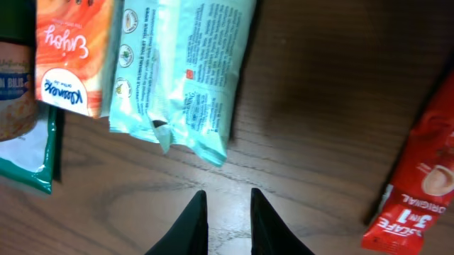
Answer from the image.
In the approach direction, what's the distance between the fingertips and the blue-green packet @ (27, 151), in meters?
0.081 m
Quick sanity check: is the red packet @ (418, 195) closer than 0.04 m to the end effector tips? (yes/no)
No
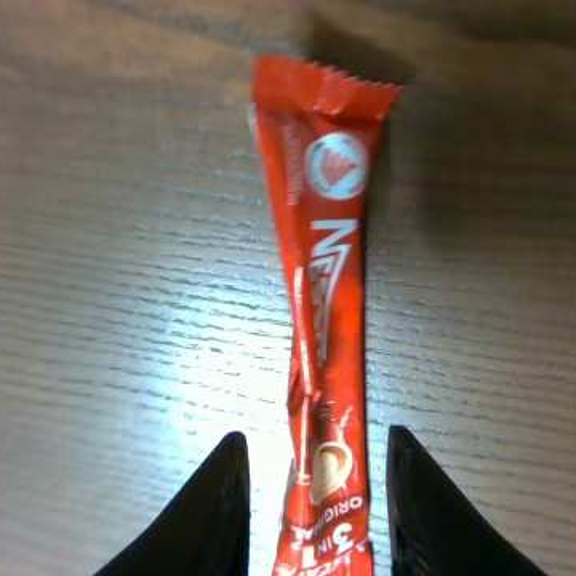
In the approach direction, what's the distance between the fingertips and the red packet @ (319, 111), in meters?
0.047 m
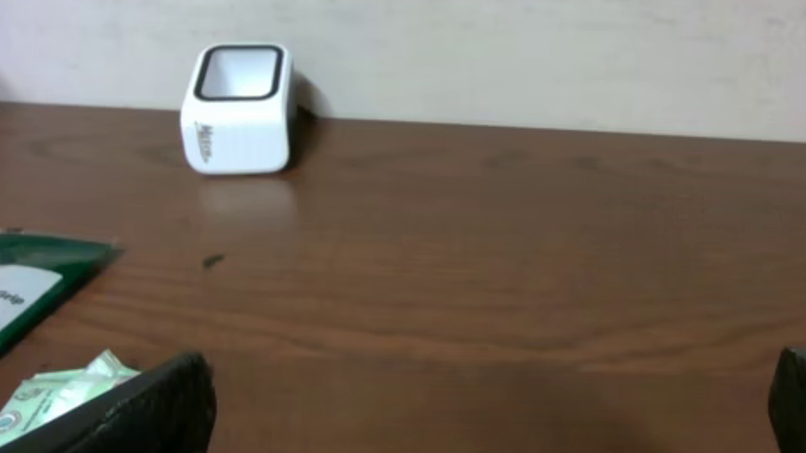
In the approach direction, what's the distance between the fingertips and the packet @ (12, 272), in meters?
0.223 m
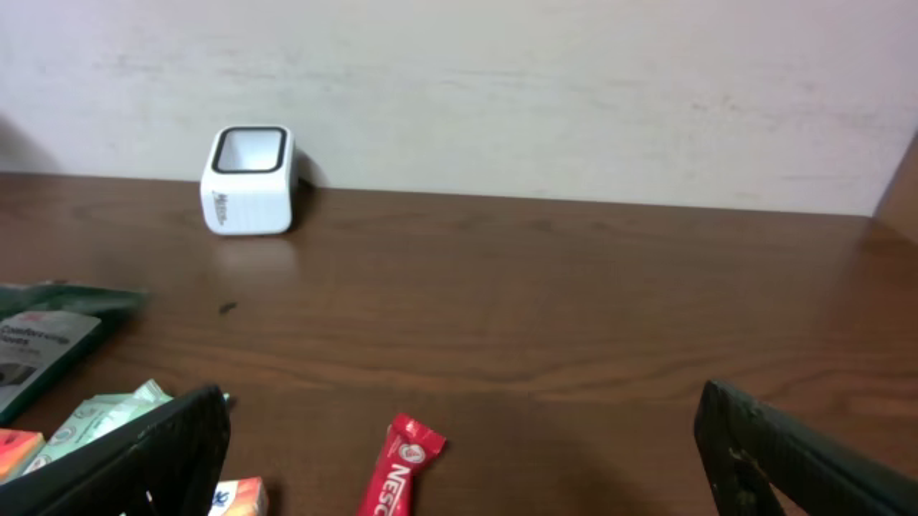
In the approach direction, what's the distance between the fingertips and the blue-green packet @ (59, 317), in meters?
0.223 m
